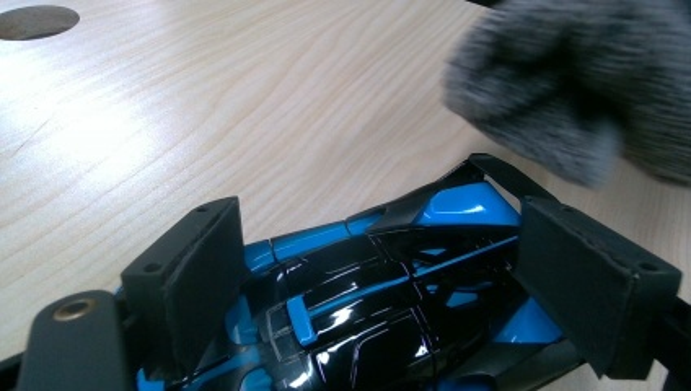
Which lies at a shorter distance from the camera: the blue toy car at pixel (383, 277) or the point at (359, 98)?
The blue toy car at pixel (383, 277)
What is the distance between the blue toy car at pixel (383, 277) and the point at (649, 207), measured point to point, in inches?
6.2 in
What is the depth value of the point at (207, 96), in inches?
7.5 in
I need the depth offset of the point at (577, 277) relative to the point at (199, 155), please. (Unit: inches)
-3.7 in
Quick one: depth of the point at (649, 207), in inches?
6.5 in
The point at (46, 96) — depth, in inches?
7.0 in
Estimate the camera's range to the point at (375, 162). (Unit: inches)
6.7 in
